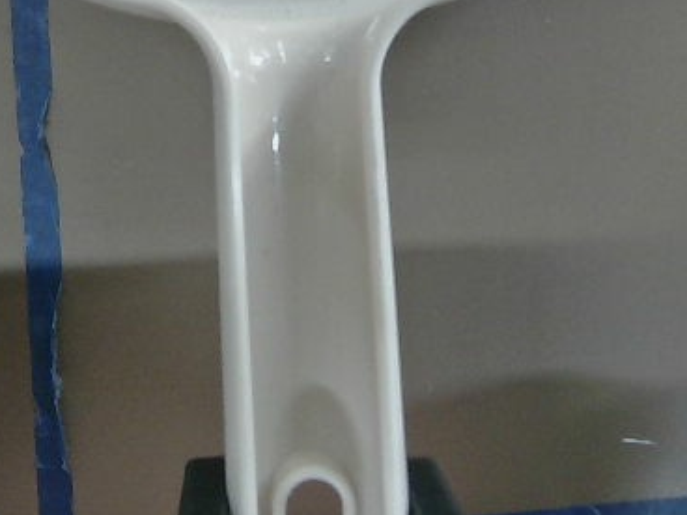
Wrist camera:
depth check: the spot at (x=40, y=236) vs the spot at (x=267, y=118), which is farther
the spot at (x=40, y=236)
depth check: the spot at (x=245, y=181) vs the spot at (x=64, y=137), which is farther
the spot at (x=64, y=137)
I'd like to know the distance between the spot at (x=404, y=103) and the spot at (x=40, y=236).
about 11.1 centimeters
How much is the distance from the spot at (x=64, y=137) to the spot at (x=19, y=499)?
about 10.8 centimeters
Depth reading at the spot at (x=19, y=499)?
about 25.1 centimeters
